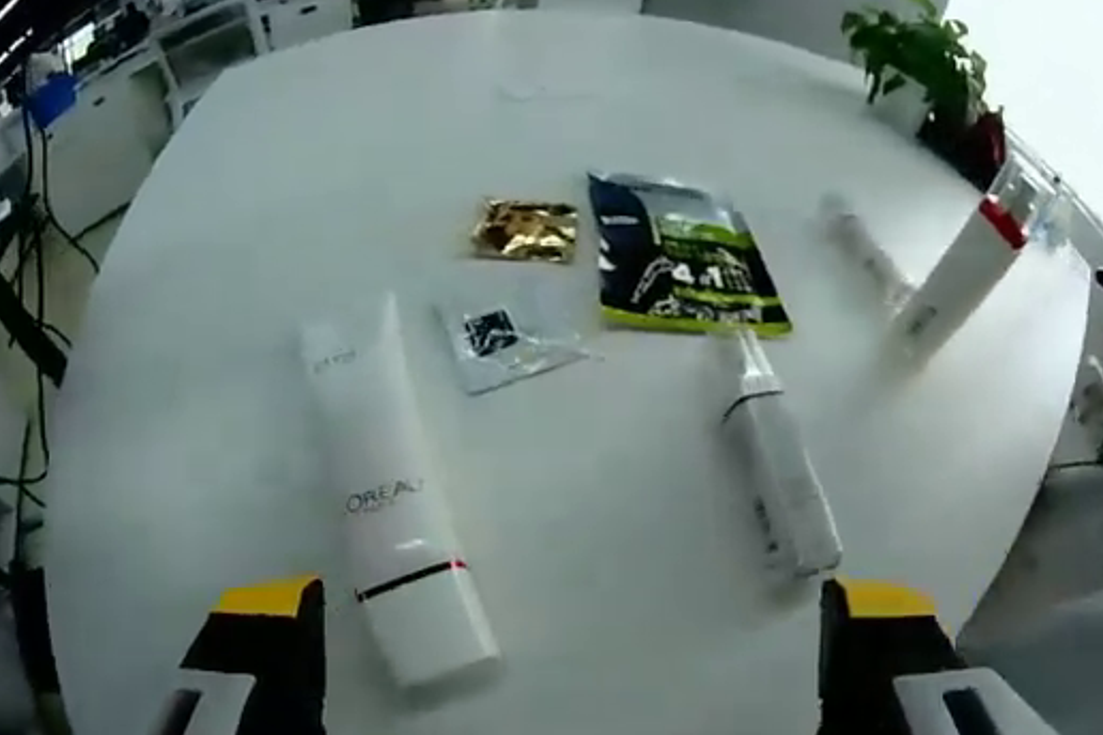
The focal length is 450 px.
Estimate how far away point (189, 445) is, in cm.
17.1
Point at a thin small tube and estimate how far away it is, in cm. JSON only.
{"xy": [862, 251], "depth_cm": 29.4}
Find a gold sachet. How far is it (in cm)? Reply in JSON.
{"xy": [526, 229], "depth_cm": 27.6}
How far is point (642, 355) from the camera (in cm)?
23.0
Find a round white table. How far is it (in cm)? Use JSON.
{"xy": [306, 148], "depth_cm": 33.0}
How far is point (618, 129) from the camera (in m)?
0.379
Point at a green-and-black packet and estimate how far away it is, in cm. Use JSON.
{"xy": [680, 255], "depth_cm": 27.6}
